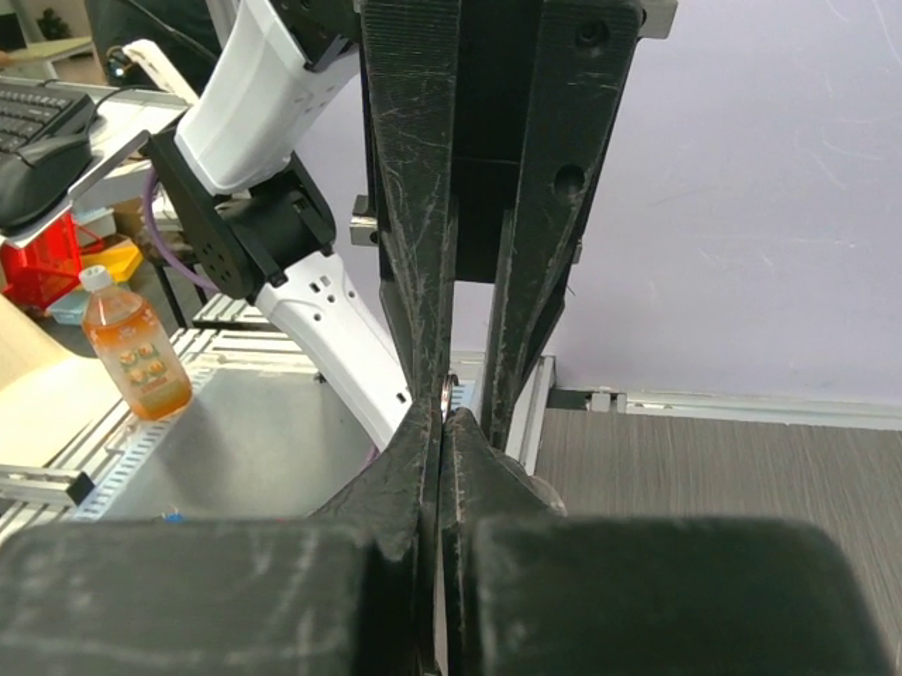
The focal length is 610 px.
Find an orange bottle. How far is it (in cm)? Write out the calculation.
Pixel: (124, 331)
Opposite edges: (88, 267), (171, 413)
Apparent span = √((171 - 88)² + (413 - 267)²) = 168 px
Actual span ≈ 20.2 cm
Depth = focal length × actual span / apparent span = 610 × 20.2 / 168 = 73.3 cm
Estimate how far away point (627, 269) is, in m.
0.682
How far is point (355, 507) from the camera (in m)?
0.084
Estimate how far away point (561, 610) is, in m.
0.032
